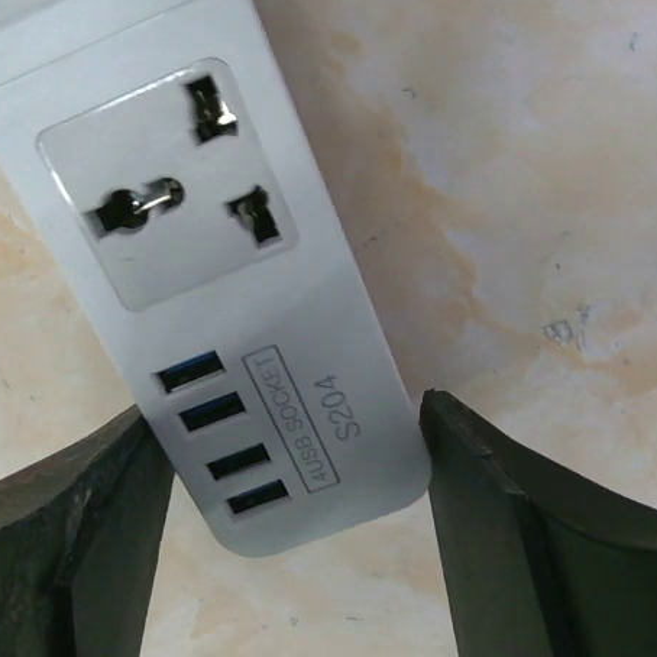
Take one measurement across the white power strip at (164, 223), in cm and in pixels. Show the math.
True size ≈ 4.7 cm
Opposite edges: (69, 278), (306, 142)
Size in the image = √((306 − 69)² + (278 − 142)²) = 273 px
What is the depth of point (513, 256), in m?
0.14
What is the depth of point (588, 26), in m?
0.13
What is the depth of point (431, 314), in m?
0.15
